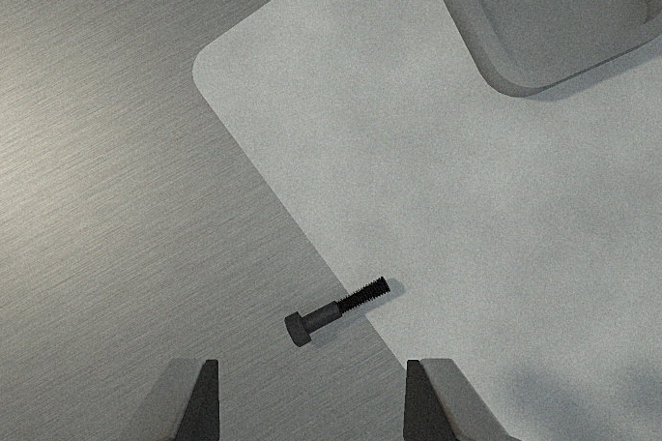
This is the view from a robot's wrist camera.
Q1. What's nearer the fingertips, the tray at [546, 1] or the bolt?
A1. bolt

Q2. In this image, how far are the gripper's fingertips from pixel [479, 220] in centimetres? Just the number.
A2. 14.7

